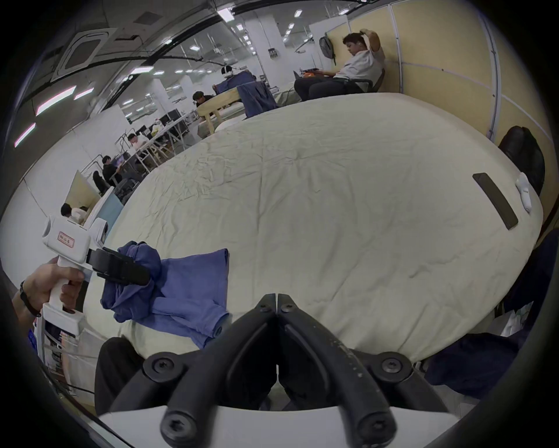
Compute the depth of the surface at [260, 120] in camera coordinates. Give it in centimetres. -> 76.9 cm
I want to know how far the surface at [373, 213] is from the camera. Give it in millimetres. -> 236 mm
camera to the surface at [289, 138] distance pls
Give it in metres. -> 0.489 m
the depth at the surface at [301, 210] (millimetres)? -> 286 mm
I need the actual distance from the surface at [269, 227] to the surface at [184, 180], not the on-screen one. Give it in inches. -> 19.3 in
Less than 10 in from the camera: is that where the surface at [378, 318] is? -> yes
